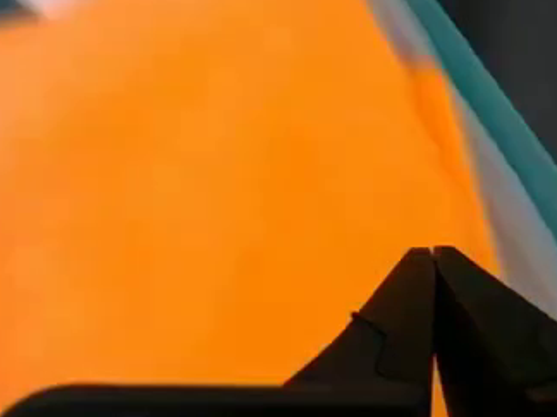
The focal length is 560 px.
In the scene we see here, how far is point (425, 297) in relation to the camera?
0.079 metres

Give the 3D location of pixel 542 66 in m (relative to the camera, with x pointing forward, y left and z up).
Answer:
(0.201, -0.103, 0.056)

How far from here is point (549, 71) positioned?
200 mm

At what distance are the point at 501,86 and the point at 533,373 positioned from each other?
0.172 metres

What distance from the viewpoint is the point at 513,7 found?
0.690 ft

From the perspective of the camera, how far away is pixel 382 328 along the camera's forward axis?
70 mm

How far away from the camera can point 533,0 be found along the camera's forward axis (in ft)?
0.683

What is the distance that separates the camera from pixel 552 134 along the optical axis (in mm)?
194

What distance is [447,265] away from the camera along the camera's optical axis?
0.297 ft

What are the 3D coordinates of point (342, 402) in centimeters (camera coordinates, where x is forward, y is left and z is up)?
(3.5, -0.4, -1.2)

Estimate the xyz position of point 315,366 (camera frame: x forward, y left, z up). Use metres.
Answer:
(0.063, -0.004, -0.018)

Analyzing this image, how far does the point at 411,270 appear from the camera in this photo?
9.0cm

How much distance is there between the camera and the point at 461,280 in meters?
0.084
